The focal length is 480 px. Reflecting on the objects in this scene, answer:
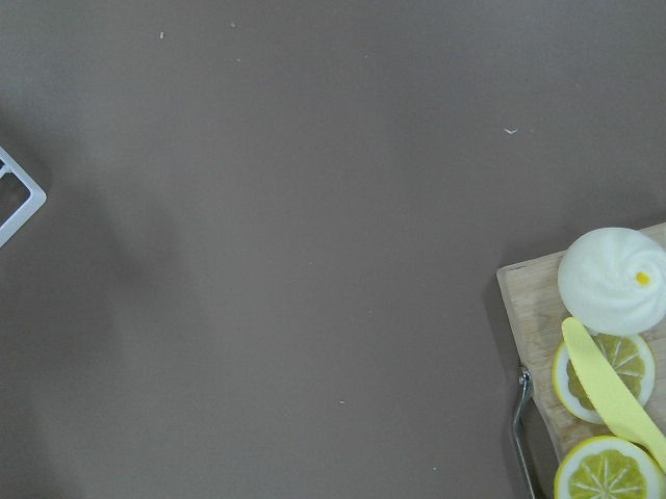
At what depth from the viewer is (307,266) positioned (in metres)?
0.303

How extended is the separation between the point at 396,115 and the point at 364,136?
24mm

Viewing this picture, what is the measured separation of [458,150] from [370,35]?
9.3cm

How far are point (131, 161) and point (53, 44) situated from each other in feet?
0.313

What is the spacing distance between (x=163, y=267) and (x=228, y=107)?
4.33 inches

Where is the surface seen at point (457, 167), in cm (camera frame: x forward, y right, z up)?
(30.4, 7.8, 5.3)

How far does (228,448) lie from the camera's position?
0.978 feet

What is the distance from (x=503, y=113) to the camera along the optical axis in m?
0.305

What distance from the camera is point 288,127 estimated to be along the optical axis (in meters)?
0.308

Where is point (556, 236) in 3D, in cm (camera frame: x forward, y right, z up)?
(30.1, 13.8, 1.0)

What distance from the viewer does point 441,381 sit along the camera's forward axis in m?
0.297

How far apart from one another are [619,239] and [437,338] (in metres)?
0.114

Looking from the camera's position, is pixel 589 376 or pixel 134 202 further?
pixel 134 202

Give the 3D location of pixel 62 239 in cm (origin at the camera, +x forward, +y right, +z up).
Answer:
(30.8, -17.2, 0.8)

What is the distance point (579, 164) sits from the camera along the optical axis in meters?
0.303

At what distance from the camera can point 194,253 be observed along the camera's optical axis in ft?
1.002

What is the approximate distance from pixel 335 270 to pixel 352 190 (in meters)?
0.052

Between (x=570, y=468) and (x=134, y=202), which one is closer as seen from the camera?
(x=570, y=468)

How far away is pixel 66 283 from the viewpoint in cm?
30.7

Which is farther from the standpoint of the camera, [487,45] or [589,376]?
[487,45]

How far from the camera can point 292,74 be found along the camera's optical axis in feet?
1.017
